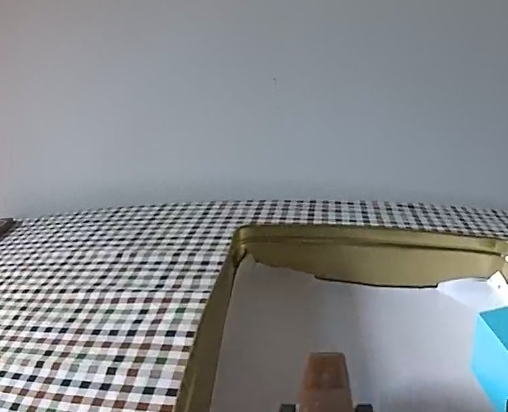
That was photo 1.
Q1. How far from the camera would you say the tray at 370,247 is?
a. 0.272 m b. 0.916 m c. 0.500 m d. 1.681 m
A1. a

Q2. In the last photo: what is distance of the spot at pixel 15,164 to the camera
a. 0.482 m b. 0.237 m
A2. a

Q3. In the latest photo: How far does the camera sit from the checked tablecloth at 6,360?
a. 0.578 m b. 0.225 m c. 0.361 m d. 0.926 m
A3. b

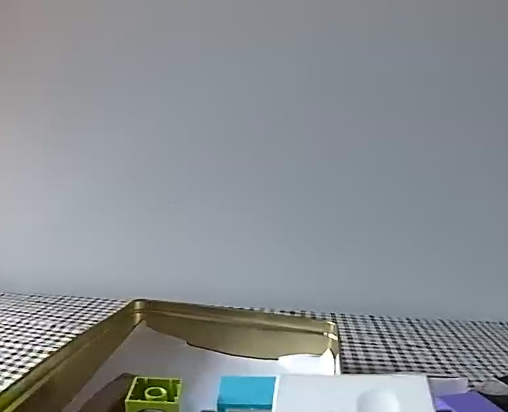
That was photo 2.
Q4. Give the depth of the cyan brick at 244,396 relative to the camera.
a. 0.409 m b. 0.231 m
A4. b

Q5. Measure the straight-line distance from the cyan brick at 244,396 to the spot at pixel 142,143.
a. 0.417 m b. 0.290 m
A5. a

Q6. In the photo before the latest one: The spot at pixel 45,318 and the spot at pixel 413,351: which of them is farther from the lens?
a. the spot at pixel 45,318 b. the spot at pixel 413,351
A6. a

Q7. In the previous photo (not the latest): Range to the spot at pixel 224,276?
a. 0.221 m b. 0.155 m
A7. a

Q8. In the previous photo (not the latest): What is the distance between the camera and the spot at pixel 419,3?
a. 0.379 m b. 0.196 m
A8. a

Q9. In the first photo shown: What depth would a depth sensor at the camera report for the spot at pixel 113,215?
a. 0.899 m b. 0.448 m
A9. b

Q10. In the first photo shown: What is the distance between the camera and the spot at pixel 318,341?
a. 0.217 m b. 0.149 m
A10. a

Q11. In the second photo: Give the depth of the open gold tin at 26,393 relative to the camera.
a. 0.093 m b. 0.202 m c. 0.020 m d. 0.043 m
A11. b

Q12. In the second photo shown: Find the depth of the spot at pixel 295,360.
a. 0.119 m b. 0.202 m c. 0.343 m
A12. c

